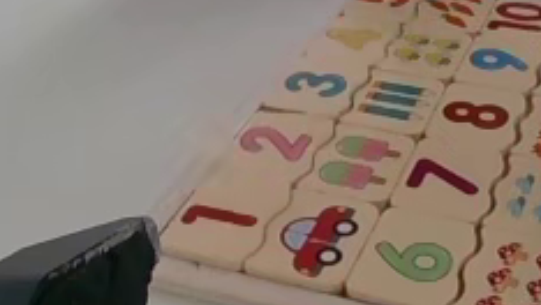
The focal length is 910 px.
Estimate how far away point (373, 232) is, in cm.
25.0
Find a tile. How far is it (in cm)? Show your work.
Location: (410, 266)
Edges: (365, 249), (457, 272)
Size in the image = sqrt((457 - 365)^2 + (272 - 249)^2) = 95 px
True size: about 2.5 cm
Depth = focal length * true size / size in the image = 910 * 2.5 / 95 = 23.9 cm
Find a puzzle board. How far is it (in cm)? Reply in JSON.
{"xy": [419, 195], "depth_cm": 26.4}
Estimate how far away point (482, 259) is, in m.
0.242
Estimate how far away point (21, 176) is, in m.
0.273
